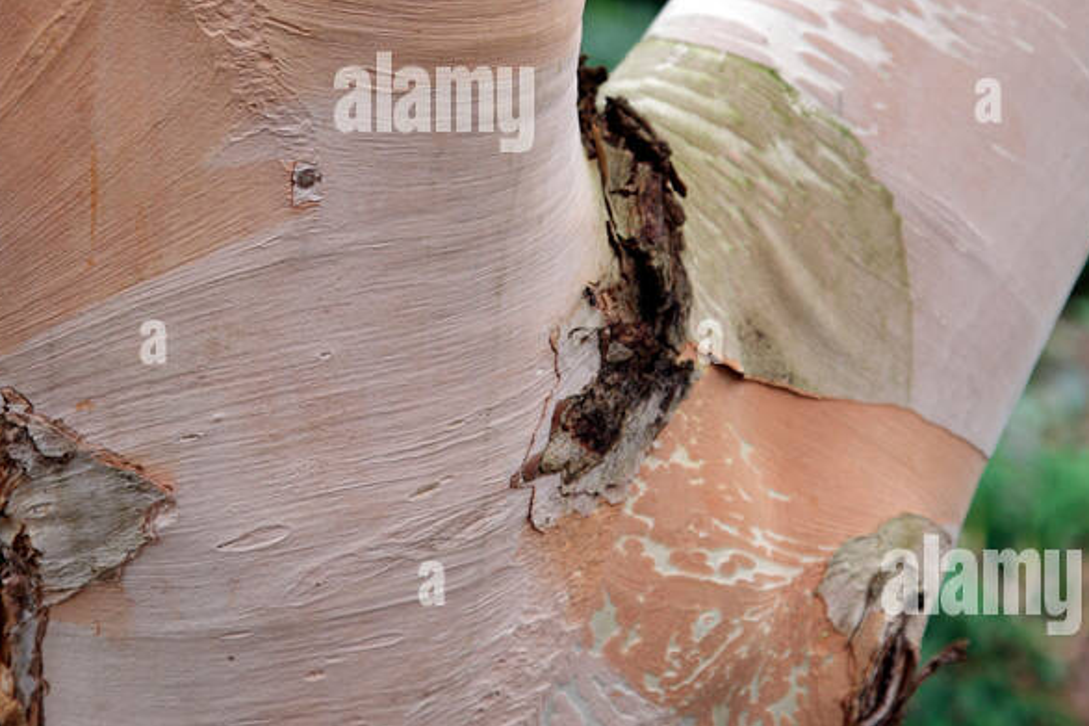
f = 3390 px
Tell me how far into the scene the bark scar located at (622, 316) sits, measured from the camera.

88.3 centimetres

